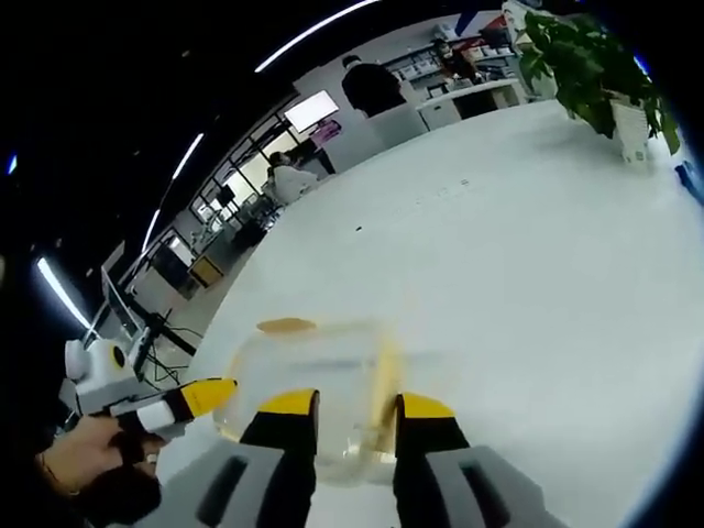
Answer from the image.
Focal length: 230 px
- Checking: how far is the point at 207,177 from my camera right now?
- 4.3 meters
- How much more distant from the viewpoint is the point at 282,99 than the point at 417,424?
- 3.3 meters
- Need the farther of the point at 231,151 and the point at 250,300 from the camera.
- the point at 231,151
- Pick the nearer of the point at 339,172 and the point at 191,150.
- the point at 339,172
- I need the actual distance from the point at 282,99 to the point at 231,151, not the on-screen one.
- 1.6 meters
